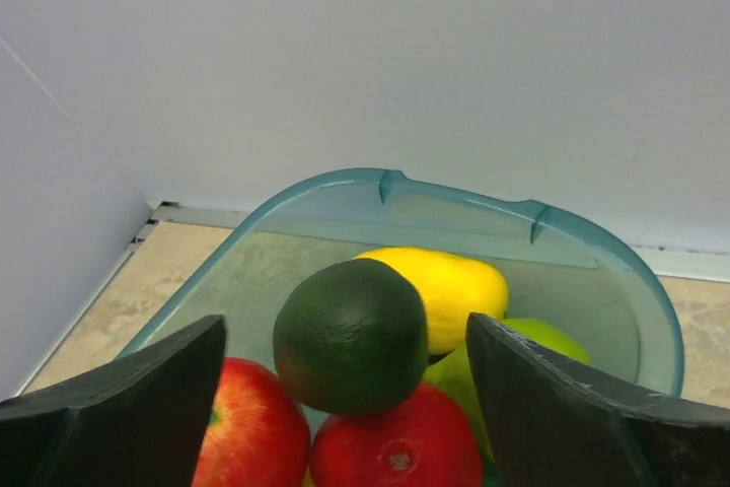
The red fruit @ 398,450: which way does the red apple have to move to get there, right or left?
Right
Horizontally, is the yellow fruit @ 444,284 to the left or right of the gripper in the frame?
Right
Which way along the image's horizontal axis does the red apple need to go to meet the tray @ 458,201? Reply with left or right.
Right
